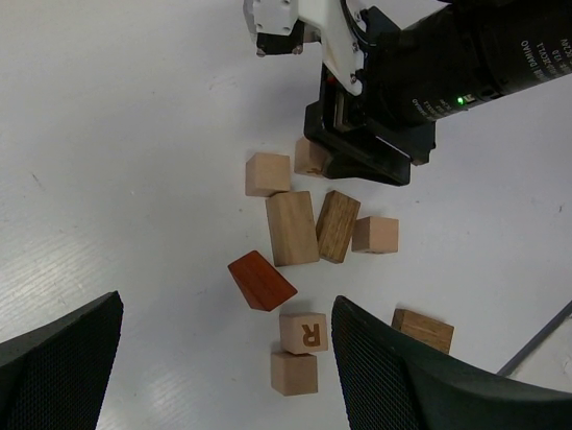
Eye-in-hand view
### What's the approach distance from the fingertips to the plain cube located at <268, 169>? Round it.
The along-axis distance from the fingertips to the plain cube located at <268, 169> works out to 18 cm.

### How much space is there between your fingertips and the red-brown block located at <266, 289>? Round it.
Straight-line range from the fingertips to the red-brown block located at <266, 289>: 18 cm.

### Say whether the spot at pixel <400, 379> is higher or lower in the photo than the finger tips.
In the photo, the spot at pixel <400, 379> appears lower than the finger tips.

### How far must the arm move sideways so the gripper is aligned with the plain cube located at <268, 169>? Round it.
The horizontal offset in the image from the tool tip to the plain cube located at <268, 169> is 3 cm to the right.

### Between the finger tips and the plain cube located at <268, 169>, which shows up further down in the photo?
In the photo, the finger tips appear further down.

